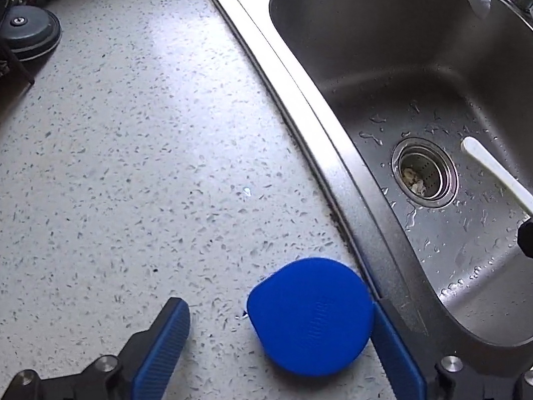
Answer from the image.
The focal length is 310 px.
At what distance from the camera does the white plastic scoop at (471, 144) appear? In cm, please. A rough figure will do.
11 cm

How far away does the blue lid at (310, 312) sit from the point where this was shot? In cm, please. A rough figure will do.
10 cm

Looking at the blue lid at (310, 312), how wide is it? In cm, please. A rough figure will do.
4 cm

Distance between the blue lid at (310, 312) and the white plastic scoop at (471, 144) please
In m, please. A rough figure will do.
0.10 m

